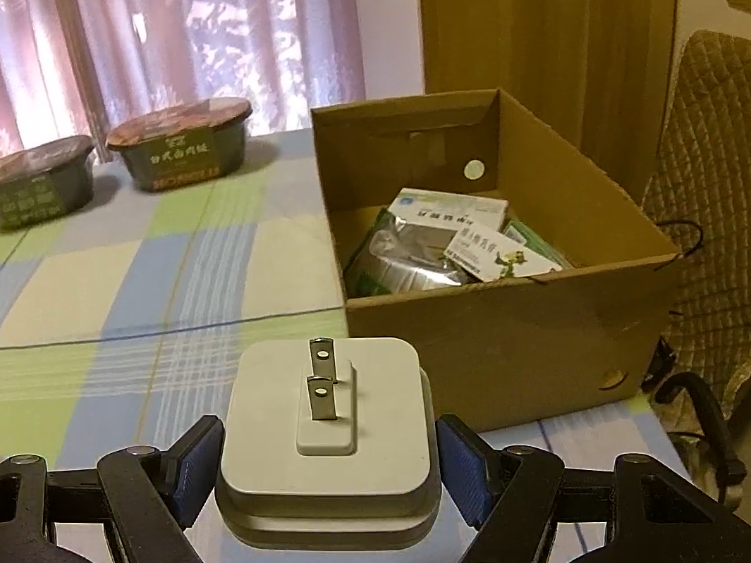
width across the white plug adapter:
5.0 cm
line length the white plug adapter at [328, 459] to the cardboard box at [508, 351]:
21.2 cm
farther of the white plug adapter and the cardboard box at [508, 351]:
the cardboard box
